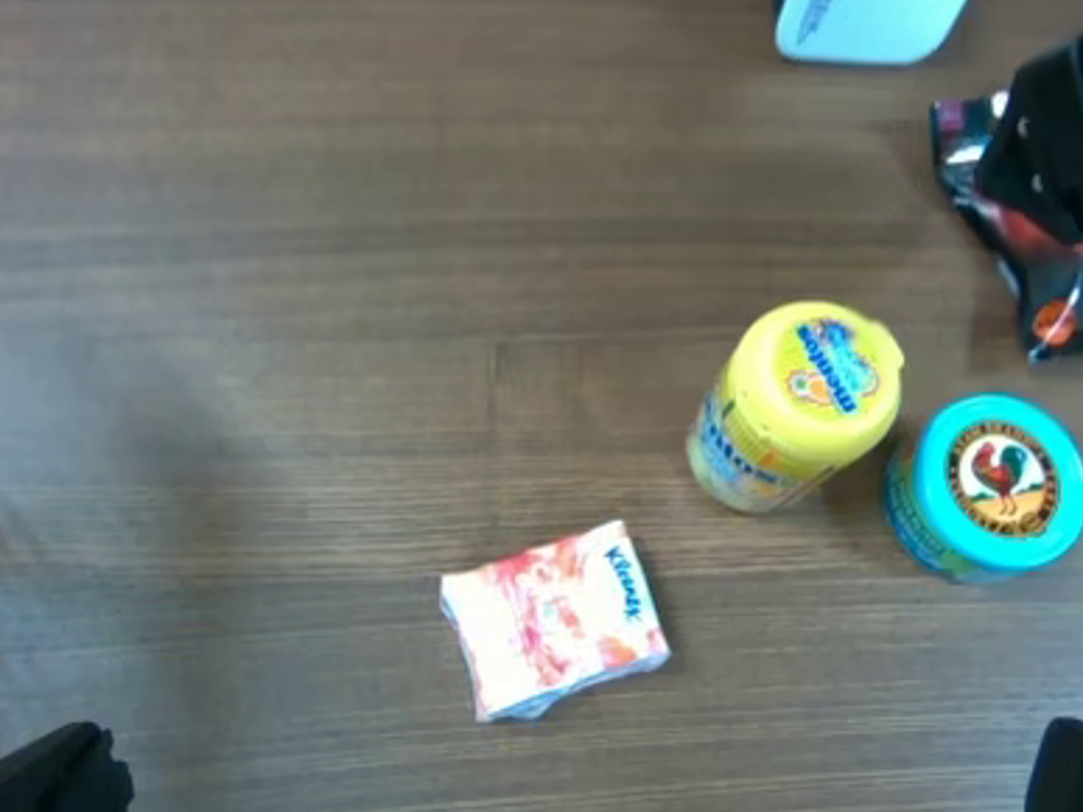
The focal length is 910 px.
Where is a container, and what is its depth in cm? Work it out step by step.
Position in the image: (804, 401)
Opposite edges: (725, 365), (862, 452)
Size in the image = √((862 − 725)² + (452 − 365)²) = 162 px
Real size ≈ 5.3 cm
Depth = focal length × real size ÷ size in the image = 910 × 5.3 ÷ 162 = 29.8 cm
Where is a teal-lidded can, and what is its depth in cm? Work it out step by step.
Position in the image: (989, 494)
Opposite edges: (900, 534), (1075, 446)
Size in the image = √((1075 − 900)² + (534 − 446)²) = 196 px
Real size ≈ 7.9 cm
Depth = focal length × real size ÷ size in the image = 910 × 7.9 ÷ 196 = 36.7 cm
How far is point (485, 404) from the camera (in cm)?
37.9
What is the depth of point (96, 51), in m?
0.41
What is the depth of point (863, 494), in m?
0.39
